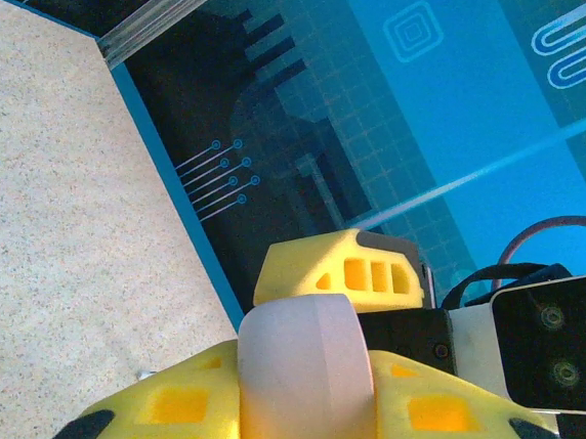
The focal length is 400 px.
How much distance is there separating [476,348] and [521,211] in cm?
52.6

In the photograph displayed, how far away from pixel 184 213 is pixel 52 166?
10.52 inches

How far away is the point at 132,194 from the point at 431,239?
0.476 m

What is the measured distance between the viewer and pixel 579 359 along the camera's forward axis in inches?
4.96

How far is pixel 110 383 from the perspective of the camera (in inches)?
16.97

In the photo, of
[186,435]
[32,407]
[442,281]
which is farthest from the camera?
[442,281]

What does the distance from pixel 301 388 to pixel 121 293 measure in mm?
489

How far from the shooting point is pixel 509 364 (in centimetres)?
14.2

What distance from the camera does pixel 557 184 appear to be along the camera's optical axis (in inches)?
22.95

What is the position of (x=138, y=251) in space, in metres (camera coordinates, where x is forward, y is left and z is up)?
(0.564, 0.216, -0.045)

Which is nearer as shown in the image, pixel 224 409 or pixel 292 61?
pixel 224 409

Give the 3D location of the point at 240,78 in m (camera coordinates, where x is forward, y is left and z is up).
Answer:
(0.710, 0.093, 0.250)

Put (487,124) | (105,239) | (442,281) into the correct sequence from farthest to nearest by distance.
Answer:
(442,281)
(487,124)
(105,239)

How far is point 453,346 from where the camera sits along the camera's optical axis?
162 mm

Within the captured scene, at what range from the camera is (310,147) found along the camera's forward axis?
0.687m

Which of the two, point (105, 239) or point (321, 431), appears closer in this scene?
point (321, 431)

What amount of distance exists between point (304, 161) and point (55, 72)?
0.393 m

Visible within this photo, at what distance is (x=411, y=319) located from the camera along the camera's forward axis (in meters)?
0.165

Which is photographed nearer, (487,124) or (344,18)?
(487,124)

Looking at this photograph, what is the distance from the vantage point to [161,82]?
0.756 metres

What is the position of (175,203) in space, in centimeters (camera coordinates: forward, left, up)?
(73.0, 21.2, 3.0)

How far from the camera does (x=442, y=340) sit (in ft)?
0.518

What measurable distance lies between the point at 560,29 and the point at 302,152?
0.422 metres
